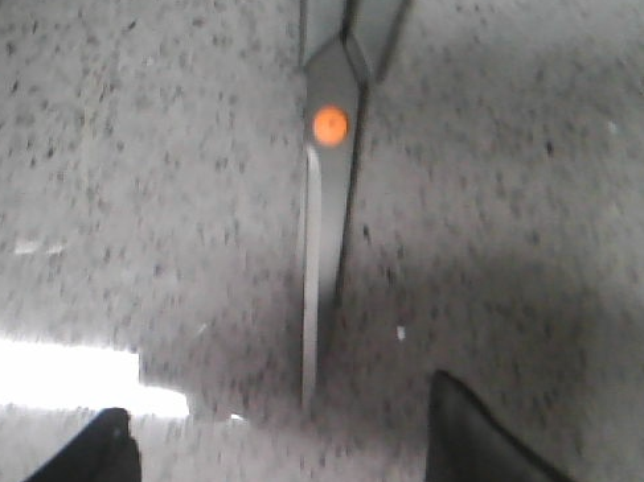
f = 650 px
how far do the fingers have to go forward to get to the scissors at (351, 13)
[A] 22 cm [B] 10 cm [C] 101 cm [D] 47 cm
Answer: [B] 10 cm
how do i move the hand so it points straight at the scissors at (351, 13), left/right and up/down
[A] right: 2 cm, up: 7 cm [B] right: 2 cm, down: 7 cm
Answer: [A] right: 2 cm, up: 7 cm
